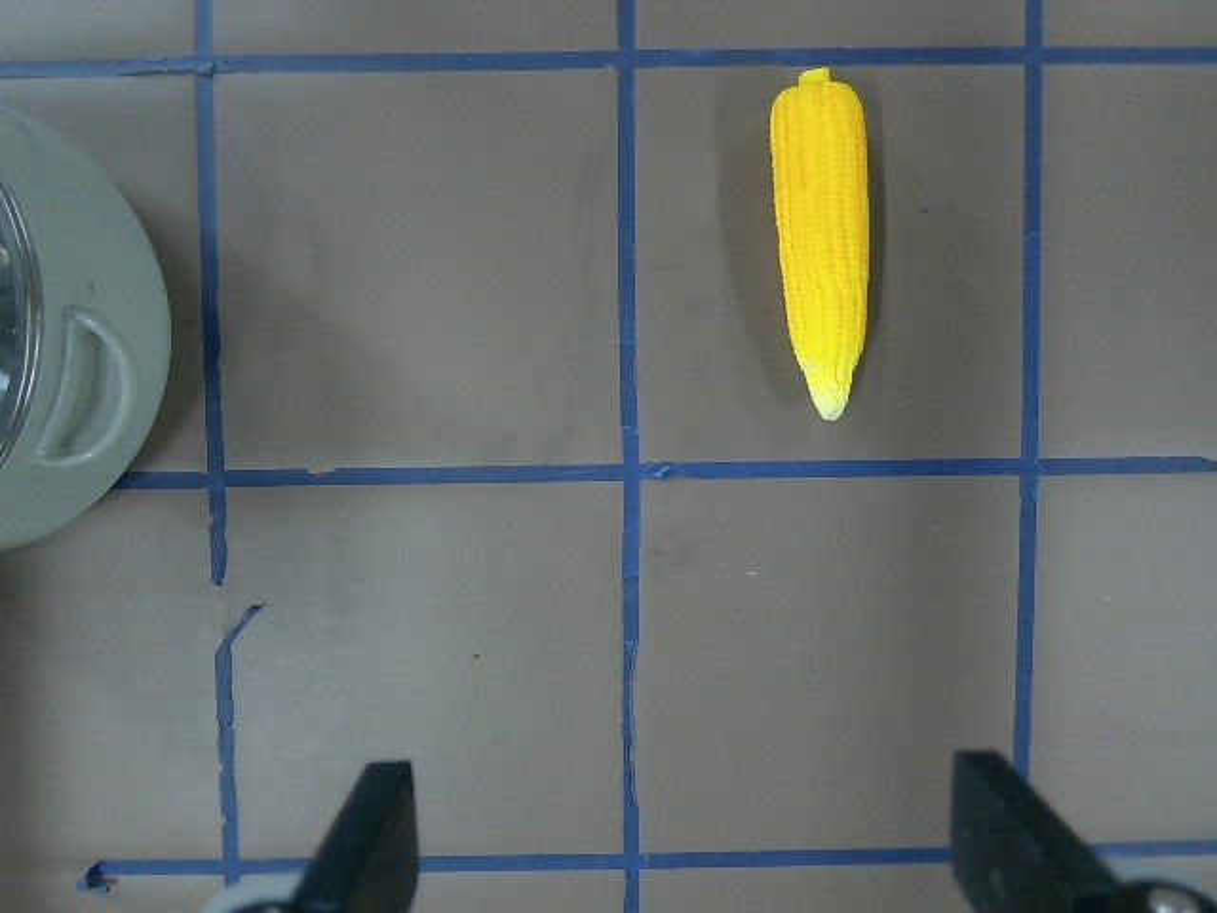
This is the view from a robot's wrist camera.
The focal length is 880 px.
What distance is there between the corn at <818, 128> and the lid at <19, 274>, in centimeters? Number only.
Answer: 38.9
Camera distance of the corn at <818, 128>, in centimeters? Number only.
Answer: 47.2
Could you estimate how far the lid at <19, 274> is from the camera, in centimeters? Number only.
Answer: 37.7
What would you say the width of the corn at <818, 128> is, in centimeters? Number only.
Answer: 4.7
